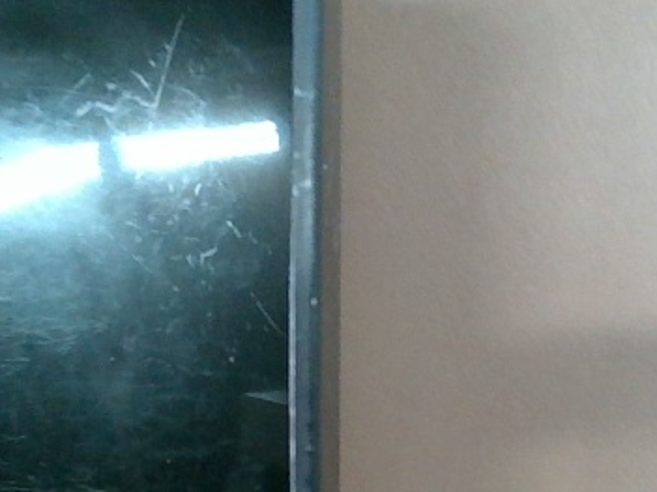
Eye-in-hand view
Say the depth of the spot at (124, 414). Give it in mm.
about 216 mm
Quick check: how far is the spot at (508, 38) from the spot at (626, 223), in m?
about 0.063 m
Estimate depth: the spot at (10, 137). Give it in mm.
about 217 mm
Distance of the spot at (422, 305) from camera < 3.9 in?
nope
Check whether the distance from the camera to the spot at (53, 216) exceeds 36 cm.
nope
